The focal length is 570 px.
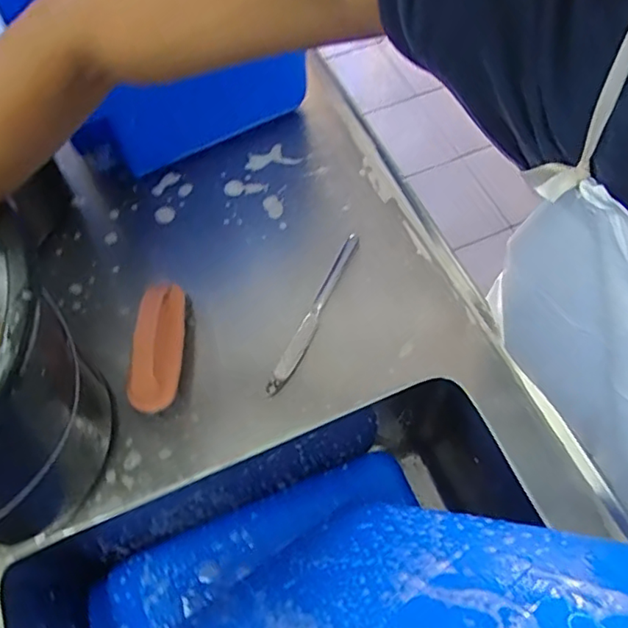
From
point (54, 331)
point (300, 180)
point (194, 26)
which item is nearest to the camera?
point (194, 26)

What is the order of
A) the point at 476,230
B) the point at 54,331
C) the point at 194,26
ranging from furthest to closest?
the point at 476,230, the point at 54,331, the point at 194,26

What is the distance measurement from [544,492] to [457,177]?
132.1 cm

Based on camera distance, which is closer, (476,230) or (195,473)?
(195,473)

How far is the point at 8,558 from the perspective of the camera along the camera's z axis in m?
0.555

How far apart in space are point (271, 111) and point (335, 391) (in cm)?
41.9

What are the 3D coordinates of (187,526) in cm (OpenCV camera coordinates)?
(-15.8, 26.4, 71.5)

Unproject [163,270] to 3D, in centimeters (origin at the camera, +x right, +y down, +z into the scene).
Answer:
(-18.2, -5.2, 69.5)

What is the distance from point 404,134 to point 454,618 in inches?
65.63

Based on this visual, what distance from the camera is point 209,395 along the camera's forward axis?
62.7 centimetres

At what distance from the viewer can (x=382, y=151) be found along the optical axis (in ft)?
2.606

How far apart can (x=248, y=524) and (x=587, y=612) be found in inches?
18.17

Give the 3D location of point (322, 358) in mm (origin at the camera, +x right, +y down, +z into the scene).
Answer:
(9, 49, 639)

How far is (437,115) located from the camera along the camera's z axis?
1.821 metres

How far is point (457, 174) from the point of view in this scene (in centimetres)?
174.4

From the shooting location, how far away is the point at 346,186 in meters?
0.757

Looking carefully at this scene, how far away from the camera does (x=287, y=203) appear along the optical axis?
0.745 m

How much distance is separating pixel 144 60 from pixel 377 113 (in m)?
1.616

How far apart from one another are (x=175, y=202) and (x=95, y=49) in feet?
1.336

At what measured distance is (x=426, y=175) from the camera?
1762mm

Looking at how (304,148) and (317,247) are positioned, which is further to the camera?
(304,148)

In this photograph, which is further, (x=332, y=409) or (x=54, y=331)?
(x=332, y=409)

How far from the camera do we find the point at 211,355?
2.130 ft
